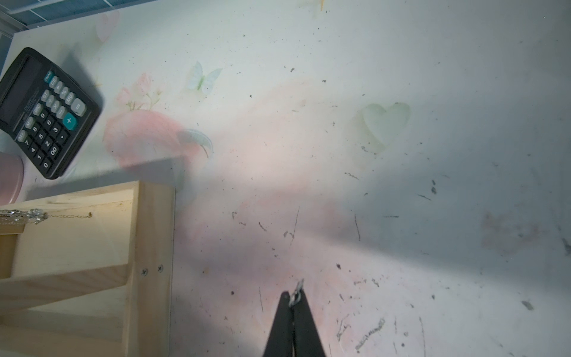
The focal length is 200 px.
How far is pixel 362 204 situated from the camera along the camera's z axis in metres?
0.16

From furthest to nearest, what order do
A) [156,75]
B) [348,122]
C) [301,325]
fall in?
[156,75], [348,122], [301,325]

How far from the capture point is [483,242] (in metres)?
0.13

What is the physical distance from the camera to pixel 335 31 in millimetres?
186

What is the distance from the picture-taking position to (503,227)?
0.13m

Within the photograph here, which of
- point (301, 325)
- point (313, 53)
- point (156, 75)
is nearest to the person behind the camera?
point (301, 325)

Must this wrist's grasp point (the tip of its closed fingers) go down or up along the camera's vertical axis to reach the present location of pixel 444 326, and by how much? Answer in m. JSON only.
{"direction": "down", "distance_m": 0.035}

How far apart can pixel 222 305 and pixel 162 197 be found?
11.3 centimetres

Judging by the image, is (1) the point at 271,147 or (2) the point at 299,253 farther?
(1) the point at 271,147

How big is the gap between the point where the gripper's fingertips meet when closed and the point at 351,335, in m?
0.08

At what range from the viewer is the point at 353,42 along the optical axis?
7.03 inches

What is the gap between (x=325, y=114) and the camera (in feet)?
0.58

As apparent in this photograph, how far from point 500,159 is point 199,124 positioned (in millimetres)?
257

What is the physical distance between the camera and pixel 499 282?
124 millimetres

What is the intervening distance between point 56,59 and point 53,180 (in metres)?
0.20

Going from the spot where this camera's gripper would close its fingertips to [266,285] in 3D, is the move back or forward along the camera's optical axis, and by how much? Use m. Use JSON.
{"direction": "forward", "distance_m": 0.074}

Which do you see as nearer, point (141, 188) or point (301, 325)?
point (301, 325)

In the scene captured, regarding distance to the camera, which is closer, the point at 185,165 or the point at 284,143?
the point at 284,143

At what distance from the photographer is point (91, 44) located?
31.1 centimetres

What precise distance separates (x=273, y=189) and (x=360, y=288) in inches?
3.92

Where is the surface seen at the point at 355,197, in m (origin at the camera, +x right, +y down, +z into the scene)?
(0.053, 0.009, 0.158)

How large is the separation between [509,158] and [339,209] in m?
0.12

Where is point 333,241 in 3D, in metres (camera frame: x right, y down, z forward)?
(0.036, 0.041, 0.158)

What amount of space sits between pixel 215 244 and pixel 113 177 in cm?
17.2

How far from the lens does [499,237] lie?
5.02 inches

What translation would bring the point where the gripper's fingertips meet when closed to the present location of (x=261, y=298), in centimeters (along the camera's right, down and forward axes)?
(-2.3, 3.9, 7.4)

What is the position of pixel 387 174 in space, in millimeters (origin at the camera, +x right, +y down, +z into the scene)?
(76, -7, 153)
